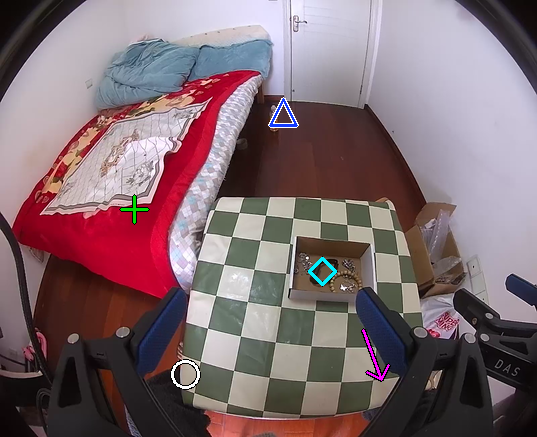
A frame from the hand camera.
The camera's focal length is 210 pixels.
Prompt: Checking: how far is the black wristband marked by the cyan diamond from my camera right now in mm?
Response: 450 mm.

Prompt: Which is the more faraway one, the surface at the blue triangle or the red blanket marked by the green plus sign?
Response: The surface at the blue triangle.

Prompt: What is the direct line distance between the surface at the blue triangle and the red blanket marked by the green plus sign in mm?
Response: 1726 mm.

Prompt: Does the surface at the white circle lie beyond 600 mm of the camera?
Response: No.

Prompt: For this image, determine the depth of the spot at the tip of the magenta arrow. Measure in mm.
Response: 300 mm.

